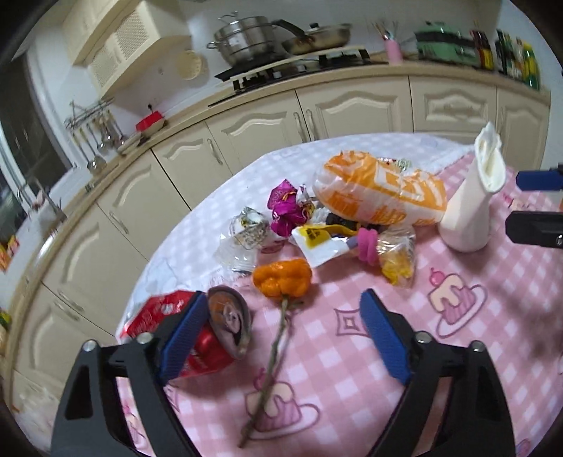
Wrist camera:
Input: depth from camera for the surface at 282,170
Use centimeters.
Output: 30.5
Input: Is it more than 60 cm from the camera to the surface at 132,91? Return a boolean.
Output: true
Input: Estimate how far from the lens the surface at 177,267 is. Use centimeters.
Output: 23.4
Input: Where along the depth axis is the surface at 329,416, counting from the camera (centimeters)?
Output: 9.5
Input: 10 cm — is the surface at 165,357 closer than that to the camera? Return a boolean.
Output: true
